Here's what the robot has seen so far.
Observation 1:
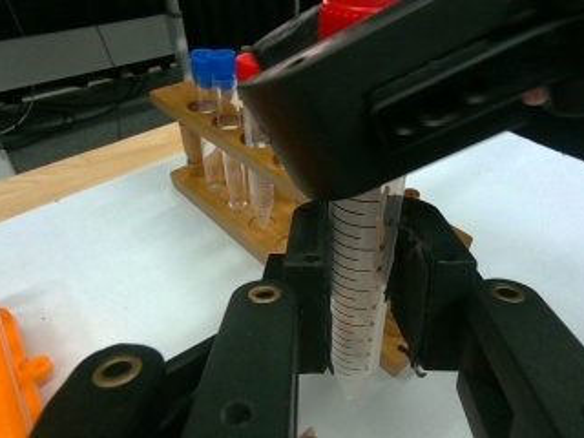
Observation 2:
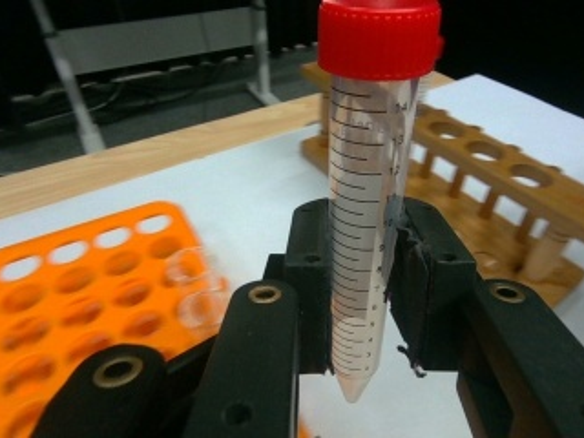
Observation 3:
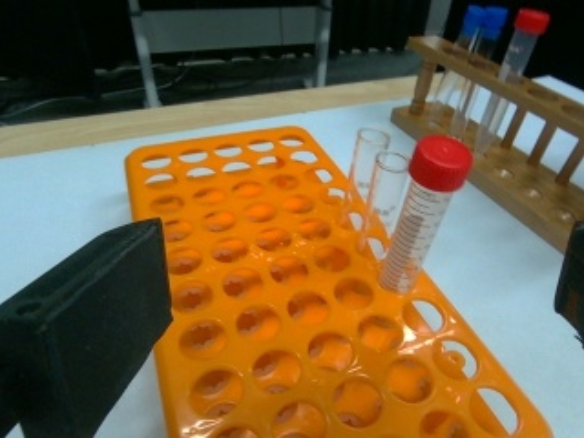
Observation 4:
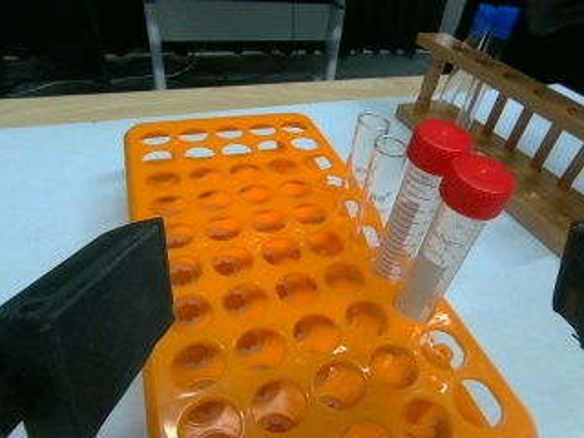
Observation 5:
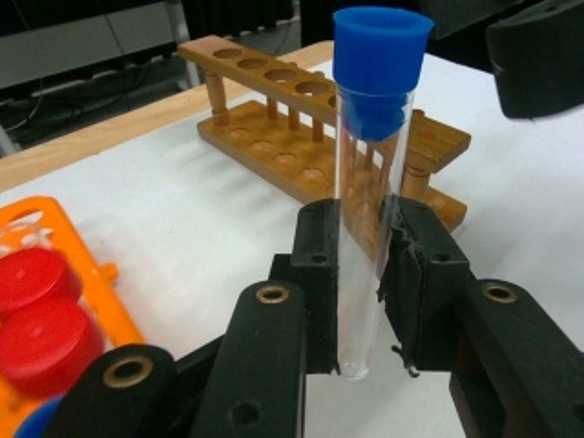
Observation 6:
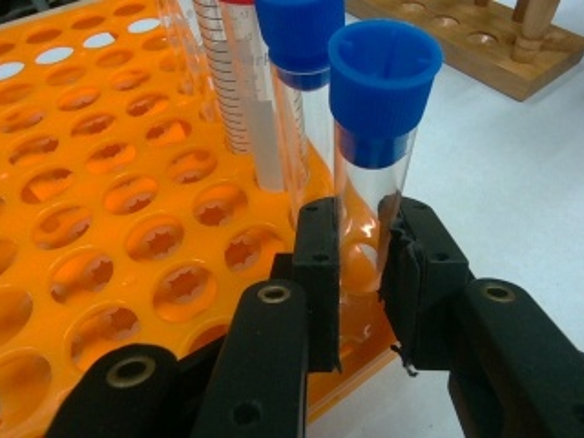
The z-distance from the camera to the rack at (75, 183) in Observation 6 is 14.3 centimetres.
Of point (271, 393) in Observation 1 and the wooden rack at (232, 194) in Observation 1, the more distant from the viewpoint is the wooden rack at (232, 194) in Observation 1.
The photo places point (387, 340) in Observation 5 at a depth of 21.5 centimetres.
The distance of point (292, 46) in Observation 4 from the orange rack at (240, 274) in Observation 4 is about 225.0 centimetres.
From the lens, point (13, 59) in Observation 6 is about 20.1 centimetres away.
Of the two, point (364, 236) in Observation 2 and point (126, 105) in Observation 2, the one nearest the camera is point (364, 236) in Observation 2.
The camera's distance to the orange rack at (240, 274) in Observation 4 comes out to 17.4 centimetres.
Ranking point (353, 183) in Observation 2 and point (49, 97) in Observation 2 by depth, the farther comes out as point (49, 97) in Observation 2.
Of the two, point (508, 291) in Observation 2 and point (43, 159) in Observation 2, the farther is point (43, 159) in Observation 2.
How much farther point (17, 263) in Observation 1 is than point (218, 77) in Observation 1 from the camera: 4.2 centimetres.
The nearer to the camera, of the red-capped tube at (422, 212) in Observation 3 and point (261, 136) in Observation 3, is the red-capped tube at (422, 212) in Observation 3.
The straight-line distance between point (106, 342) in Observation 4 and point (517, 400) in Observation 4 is 13.9 centimetres.
